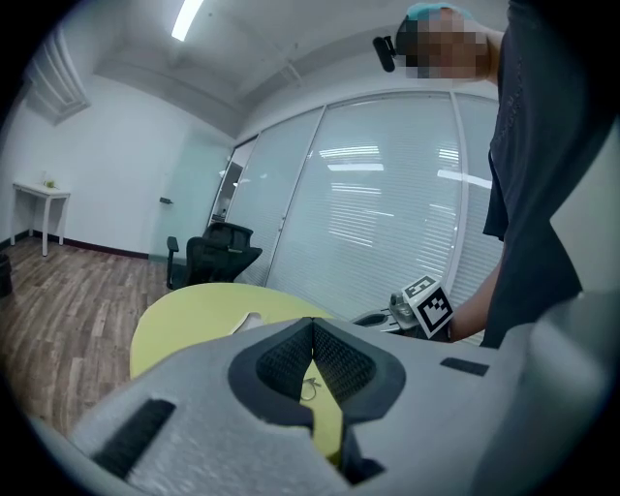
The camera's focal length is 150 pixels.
I'm trying to figure out if pixel (295, 153) or pixel (217, 223) is closer to the camera. Which? Pixel (217, 223).
Pick the nearer of pixel (298, 144) and pixel (265, 318). pixel (265, 318)
Estimate depth: pixel (299, 141). Give it in centimeters. That's 121 centimeters.
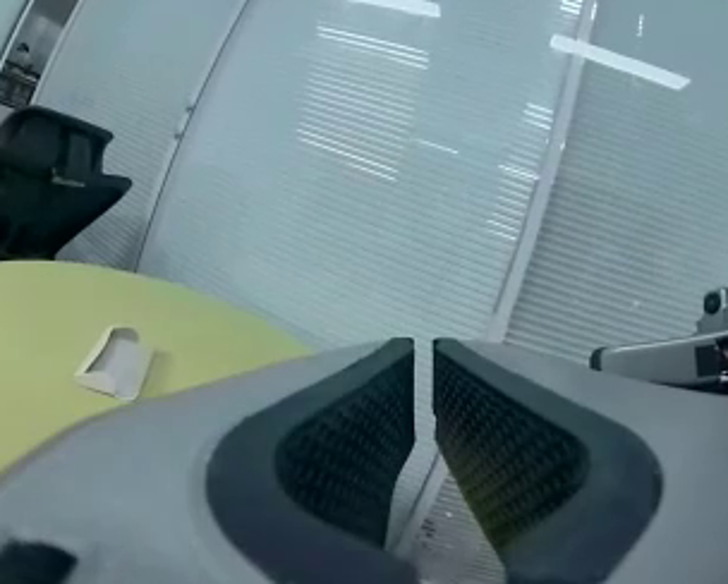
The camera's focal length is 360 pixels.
I'm trying to figure out if pixel (681, 376) or pixel (666, 68) is closer to the camera. Which? Pixel (681, 376).
Pick the nearer of pixel (190, 187) and pixel (690, 168). pixel (690, 168)
Estimate depth: pixel (432, 27). Give it in centimeters. That's 82 centimeters.
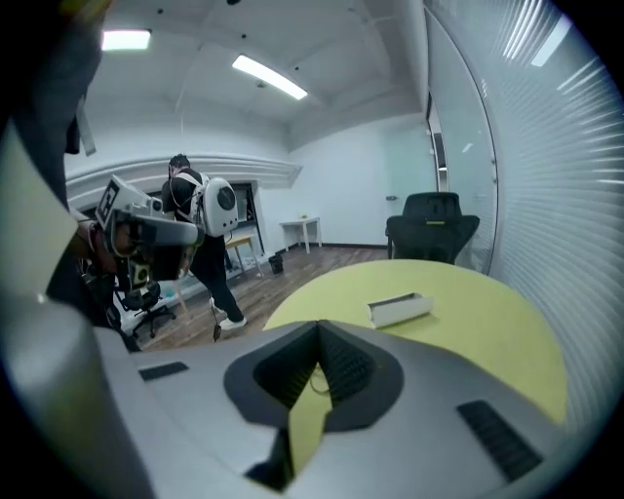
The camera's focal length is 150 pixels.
I'm trying to figure out if pixel (259, 281) or pixel (270, 217) is closer to the camera. Which? Pixel (259, 281).
Pick the nearer of pixel (248, 212) and pixel (361, 185). pixel (361, 185)
Estimate depth: pixel (278, 230). Give it in centimeters. That's 353 centimeters.
